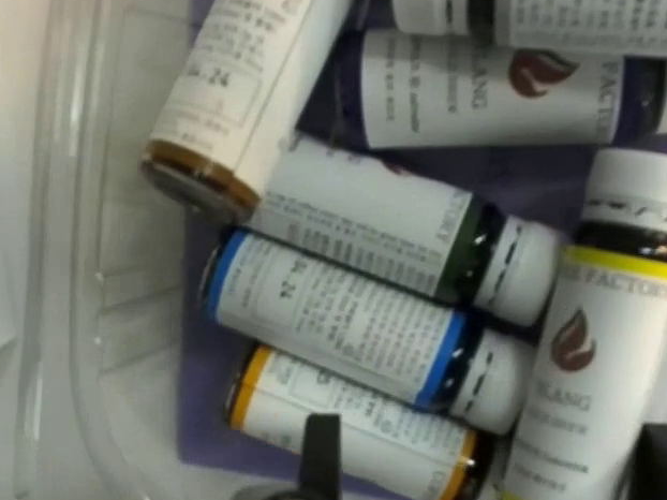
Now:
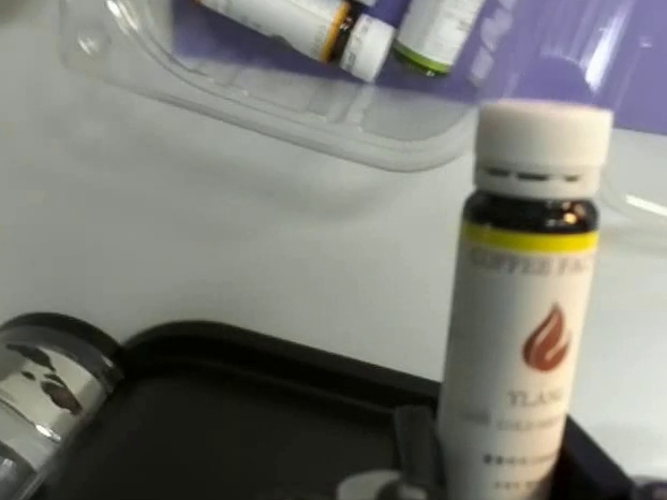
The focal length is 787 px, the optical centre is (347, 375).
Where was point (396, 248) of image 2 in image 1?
out of view
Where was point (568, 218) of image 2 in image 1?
moved
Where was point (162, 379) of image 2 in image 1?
out of view
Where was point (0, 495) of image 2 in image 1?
out of view
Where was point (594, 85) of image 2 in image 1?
out of view
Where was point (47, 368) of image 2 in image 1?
out of view
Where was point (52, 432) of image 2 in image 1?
out of view
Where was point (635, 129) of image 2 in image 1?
out of view
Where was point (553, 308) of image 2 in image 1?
moved
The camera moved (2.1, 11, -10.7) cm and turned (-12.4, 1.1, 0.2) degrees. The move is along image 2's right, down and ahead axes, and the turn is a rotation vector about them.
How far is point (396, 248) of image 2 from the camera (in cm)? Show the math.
Match in image 1: out of view, so can't triangulate
Depth by eye ≈ 36.0 cm
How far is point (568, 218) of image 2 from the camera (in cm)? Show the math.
Match in image 1: it moved, so can't triangulate
Depth by eye ≈ 13.4 cm
